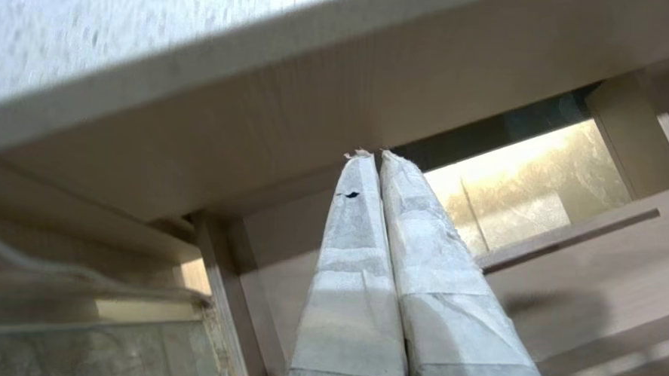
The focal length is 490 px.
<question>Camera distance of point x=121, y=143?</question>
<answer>Approximately 33.1 cm</answer>
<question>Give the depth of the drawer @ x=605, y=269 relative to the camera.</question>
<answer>Approximately 76.1 cm</answer>
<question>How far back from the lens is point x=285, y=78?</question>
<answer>Approximately 30.9 cm</answer>
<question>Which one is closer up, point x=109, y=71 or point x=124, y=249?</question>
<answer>Point x=109, y=71</answer>
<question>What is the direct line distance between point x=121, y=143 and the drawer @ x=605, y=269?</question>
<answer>Approximately 73.0 cm</answer>
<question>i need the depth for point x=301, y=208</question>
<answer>Approximately 78.5 cm</answer>
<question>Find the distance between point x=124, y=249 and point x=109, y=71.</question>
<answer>Approximately 44.5 cm</answer>
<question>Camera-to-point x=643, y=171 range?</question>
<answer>Approximately 75.2 cm</answer>
